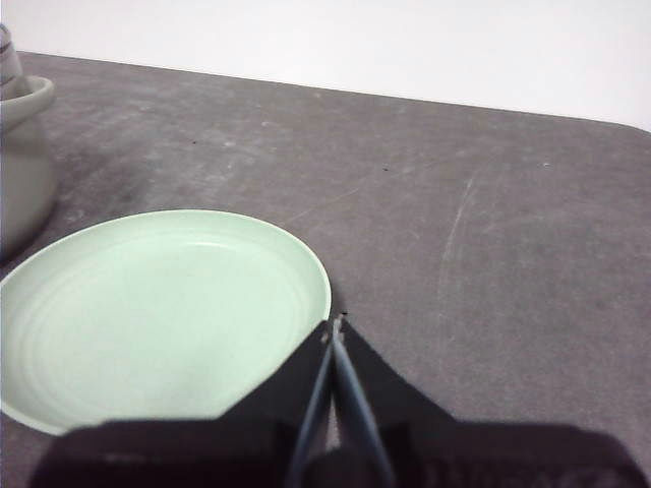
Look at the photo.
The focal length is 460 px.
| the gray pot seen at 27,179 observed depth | 313 millimeters |
